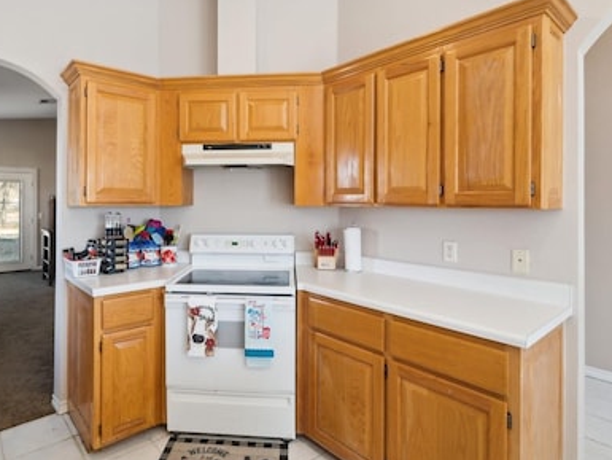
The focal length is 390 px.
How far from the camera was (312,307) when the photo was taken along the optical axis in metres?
2.23

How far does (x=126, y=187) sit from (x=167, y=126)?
0.51 m

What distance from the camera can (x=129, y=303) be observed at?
211cm

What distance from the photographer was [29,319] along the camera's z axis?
4.41 m

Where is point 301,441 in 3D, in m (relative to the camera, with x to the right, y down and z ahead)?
(-0.05, 1.21, 2.35)

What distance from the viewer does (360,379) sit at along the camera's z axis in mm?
2027

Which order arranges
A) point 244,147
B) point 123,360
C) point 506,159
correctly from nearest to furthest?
point 506,159
point 123,360
point 244,147

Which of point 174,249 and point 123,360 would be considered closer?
point 123,360

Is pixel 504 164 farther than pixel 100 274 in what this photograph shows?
No

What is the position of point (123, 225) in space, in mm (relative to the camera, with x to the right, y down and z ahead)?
(-1337, -40, 2670)

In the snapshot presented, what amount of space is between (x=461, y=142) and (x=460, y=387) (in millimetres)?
1067

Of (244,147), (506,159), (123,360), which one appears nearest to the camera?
(506,159)

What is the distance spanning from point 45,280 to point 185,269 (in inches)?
212

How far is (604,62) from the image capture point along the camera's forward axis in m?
3.19

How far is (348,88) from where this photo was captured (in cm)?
237

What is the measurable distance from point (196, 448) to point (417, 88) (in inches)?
90.5

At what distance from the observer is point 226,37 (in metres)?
2.69

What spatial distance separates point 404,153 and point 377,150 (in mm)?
182

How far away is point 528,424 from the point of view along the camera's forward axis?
1.60 m

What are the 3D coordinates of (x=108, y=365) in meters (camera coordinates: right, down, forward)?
(-1.10, 0.74, 2.07)

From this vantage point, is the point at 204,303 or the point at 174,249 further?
the point at 174,249

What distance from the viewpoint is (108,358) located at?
2.06 metres

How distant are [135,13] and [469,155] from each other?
2.62 meters
